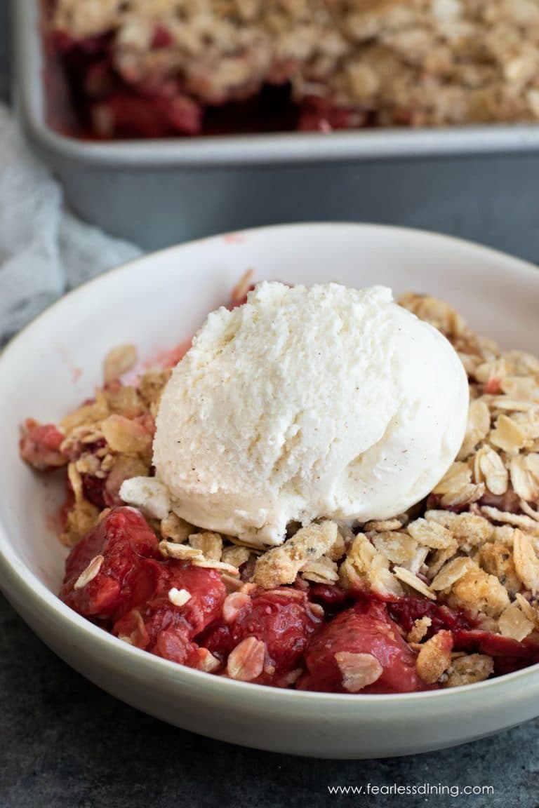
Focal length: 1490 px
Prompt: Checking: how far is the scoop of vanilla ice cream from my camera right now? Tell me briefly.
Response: 299mm, roughly.

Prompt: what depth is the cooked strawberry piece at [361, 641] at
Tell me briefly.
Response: Estimated at 281mm.

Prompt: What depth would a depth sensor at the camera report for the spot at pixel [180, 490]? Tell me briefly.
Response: Close to 308mm.

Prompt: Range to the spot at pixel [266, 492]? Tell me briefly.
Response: 303mm or so.

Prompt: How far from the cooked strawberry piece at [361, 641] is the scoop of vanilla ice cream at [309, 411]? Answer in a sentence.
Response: The distance is about 48mm.

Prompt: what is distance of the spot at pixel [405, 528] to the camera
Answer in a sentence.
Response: It's about 312mm away.

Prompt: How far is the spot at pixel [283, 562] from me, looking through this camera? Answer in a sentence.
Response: That's 297mm.

